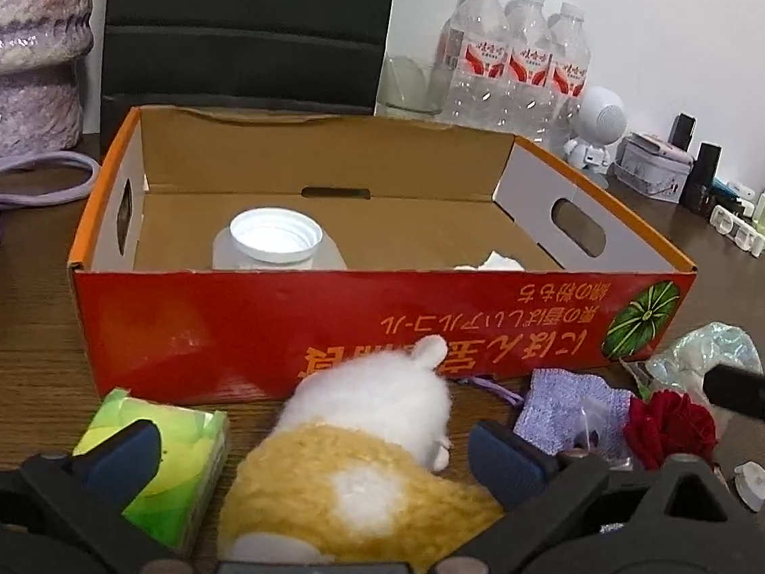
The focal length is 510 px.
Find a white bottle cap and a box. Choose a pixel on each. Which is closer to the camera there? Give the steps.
White bottle cap: at (272, 235), depth ≈ 22.0 cm
Box: at (411, 198), depth ≈ 42.9 cm
Comparison: 22.0 < 42.9
Closer: white bottle cap
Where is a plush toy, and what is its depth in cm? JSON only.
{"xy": [339, 482], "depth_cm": 12.0}
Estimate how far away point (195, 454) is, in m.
0.17
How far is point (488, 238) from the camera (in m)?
0.39
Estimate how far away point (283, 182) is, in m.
0.40
